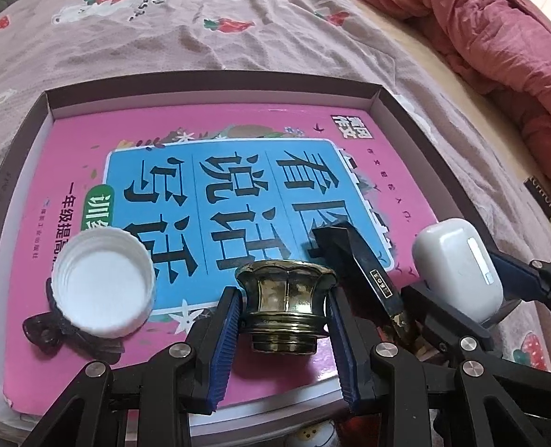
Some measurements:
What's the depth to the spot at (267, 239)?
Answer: Approximately 157 millimeters.
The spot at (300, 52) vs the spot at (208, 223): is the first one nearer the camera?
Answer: No.
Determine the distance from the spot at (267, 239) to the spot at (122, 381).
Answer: Approximately 107 millimeters.
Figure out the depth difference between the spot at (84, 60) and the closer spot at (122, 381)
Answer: Approximately 166 millimeters.
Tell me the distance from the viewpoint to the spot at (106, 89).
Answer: Approximately 177 millimeters.
